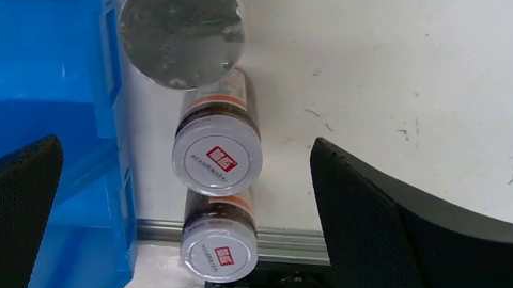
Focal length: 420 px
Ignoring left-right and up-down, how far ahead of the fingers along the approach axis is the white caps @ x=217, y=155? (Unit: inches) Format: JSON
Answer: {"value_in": 2.6}
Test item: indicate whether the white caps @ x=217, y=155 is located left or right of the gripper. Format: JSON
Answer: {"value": "right"}
